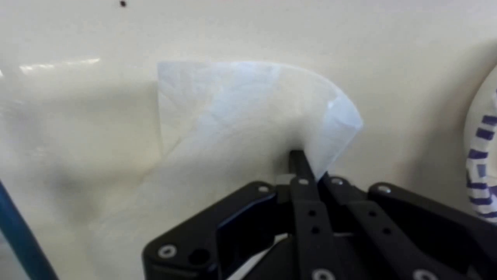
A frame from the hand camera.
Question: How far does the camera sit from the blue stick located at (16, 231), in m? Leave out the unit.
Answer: 0.121

